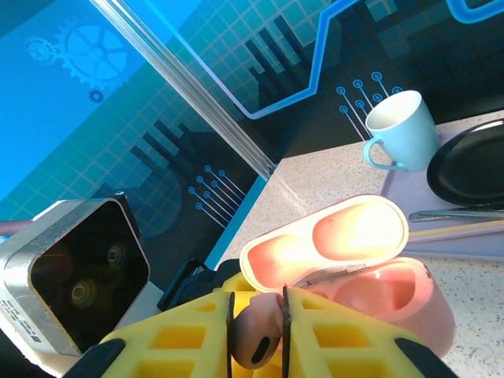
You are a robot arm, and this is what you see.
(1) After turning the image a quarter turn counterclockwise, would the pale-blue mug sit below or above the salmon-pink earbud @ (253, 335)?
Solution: above
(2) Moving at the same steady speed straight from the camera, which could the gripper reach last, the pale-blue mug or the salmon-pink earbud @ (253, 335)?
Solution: the pale-blue mug
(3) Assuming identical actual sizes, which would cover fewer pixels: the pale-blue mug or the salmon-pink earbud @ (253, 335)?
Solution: the pale-blue mug
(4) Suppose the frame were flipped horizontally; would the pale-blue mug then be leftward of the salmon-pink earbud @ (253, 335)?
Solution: yes
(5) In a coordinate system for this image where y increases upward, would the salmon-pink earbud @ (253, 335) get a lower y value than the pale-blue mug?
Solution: yes
